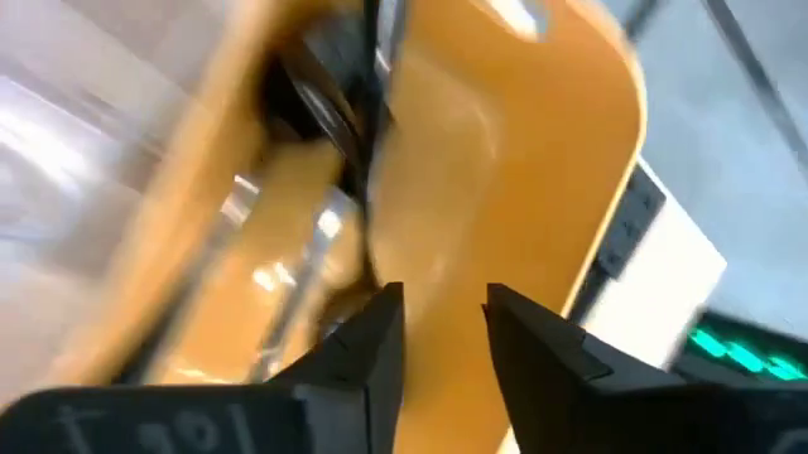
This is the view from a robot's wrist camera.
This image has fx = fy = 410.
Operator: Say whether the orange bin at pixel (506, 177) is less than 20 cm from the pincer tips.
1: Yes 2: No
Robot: 1: Yes
